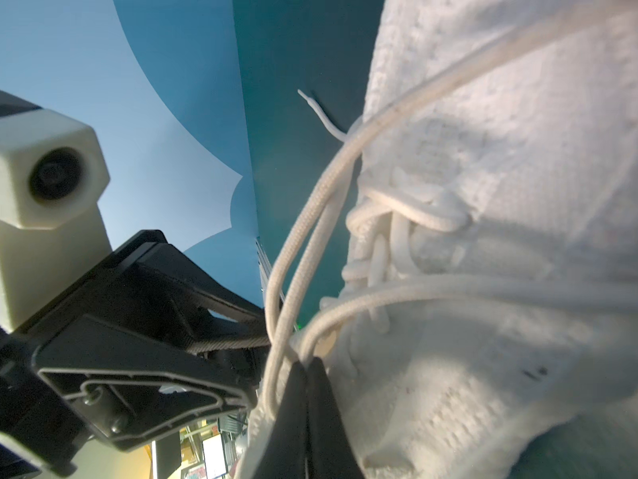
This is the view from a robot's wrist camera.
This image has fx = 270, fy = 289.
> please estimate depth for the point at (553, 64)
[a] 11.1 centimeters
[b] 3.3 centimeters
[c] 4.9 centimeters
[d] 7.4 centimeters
c
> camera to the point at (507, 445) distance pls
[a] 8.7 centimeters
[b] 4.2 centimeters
a
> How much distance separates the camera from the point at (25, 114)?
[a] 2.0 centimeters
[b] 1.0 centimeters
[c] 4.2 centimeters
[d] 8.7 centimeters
d
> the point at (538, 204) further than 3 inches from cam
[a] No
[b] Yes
a
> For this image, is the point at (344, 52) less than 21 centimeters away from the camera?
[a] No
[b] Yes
b
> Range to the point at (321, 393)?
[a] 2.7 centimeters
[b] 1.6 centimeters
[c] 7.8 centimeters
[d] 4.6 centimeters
c
